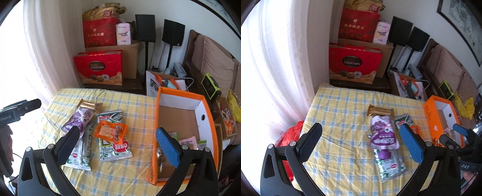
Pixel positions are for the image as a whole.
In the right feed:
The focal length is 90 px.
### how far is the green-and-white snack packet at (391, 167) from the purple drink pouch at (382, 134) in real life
9.3 cm.

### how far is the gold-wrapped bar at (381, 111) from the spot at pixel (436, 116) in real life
20.9 cm.

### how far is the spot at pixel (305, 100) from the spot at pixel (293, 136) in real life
15.5 cm.

